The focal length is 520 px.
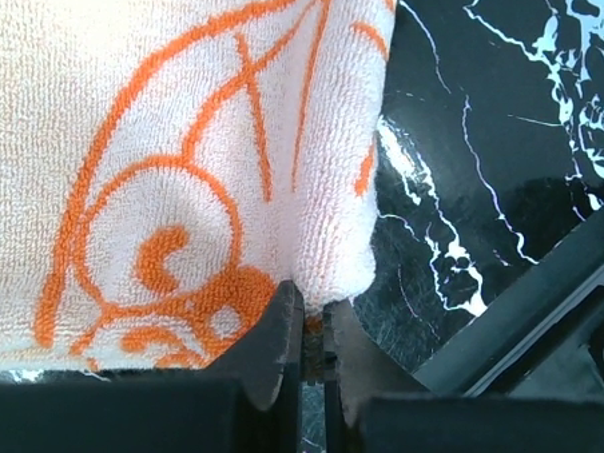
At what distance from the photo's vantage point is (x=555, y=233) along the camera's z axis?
0.825ft

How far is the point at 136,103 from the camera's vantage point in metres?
0.171

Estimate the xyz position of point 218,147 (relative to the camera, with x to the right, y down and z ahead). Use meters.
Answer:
(-0.028, -0.026, 0.176)

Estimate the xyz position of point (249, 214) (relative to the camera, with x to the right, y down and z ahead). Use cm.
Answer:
(-1.8, -0.4, 17.5)

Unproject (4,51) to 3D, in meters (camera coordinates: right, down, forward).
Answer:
(-0.090, -0.053, 0.162)

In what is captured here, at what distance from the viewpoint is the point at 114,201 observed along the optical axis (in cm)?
16.8

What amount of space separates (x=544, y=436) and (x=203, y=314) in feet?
0.484

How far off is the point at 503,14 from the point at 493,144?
0.059 m

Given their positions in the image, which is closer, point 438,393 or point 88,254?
point 438,393

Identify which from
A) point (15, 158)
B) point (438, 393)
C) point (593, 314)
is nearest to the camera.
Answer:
point (438, 393)

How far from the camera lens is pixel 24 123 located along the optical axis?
16.3cm

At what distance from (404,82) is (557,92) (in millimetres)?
83

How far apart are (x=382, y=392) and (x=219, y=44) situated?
0.140m

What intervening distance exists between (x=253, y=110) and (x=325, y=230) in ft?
0.210

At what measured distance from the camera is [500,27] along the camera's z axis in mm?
233

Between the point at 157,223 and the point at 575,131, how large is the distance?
203 mm

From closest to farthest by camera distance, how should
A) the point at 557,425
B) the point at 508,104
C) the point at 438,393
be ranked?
the point at 557,425
the point at 438,393
the point at 508,104

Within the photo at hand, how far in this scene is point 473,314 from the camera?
0.789 ft

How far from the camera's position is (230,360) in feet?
0.298

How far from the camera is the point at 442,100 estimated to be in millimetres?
227

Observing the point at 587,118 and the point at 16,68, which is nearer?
the point at 16,68

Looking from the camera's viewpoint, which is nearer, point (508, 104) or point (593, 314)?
point (508, 104)

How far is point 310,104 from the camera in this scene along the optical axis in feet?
0.493
